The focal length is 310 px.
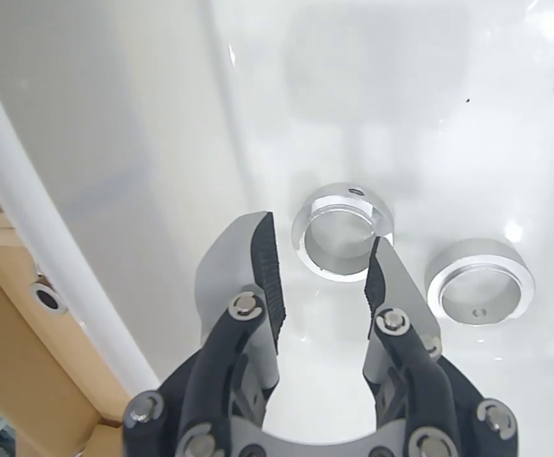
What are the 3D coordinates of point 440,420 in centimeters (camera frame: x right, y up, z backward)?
(3.4, -4.1, -5.8)

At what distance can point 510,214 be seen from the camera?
126 mm

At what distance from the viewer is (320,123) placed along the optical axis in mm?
135

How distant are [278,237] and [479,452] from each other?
129mm

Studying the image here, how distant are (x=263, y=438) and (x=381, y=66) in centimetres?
12.9

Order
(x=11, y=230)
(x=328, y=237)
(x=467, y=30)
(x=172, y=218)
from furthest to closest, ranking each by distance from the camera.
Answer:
(x=172, y=218)
(x=328, y=237)
(x=11, y=230)
(x=467, y=30)

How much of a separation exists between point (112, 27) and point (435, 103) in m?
0.142

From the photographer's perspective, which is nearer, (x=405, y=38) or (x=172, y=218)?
(x=405, y=38)

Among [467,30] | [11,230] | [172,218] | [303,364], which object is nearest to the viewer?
[467,30]

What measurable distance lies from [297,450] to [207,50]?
147 mm

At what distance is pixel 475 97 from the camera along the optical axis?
112 mm

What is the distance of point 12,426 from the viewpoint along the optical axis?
30.6 centimetres

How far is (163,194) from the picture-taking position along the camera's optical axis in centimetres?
17.8

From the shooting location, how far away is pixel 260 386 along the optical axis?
0.287ft

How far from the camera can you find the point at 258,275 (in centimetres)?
10.0

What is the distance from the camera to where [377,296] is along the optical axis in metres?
0.104

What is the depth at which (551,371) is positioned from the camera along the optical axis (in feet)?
0.508

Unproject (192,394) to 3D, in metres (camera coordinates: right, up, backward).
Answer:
(-0.019, -0.037, -0.069)

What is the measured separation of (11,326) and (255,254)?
1.052ft

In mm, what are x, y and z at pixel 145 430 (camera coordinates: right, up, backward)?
(-30, -46, -69)

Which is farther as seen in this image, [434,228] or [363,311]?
[363,311]

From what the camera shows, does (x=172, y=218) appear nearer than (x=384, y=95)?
No

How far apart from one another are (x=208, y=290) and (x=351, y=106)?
93 mm
